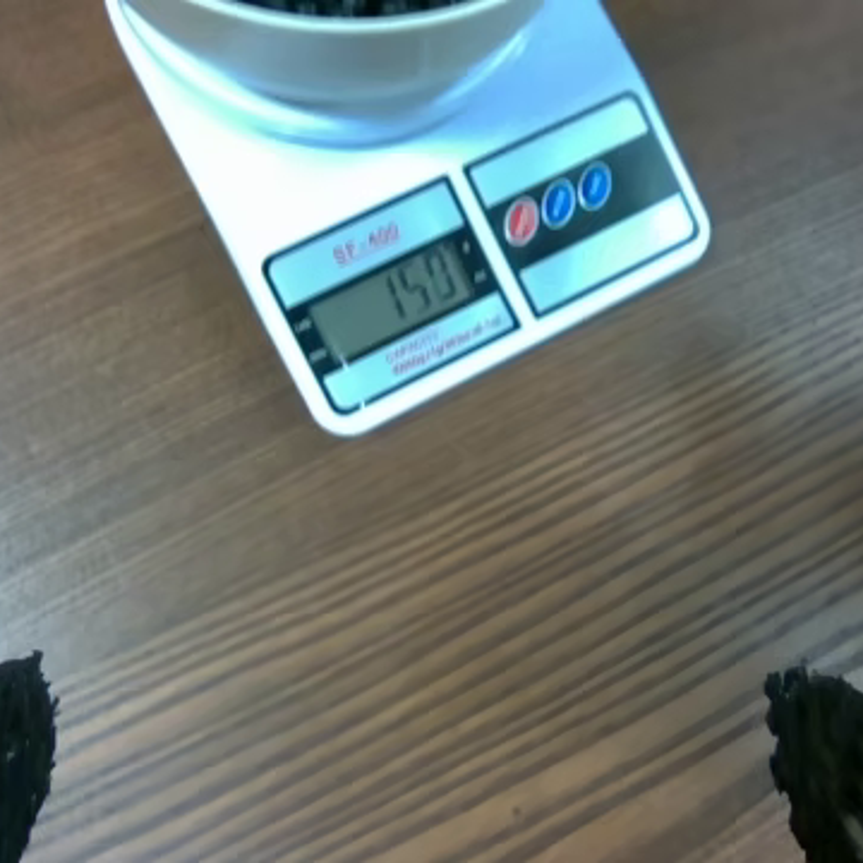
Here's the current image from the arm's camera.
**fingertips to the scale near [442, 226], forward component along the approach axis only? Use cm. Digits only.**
18.6

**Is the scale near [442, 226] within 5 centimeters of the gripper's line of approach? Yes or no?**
Yes

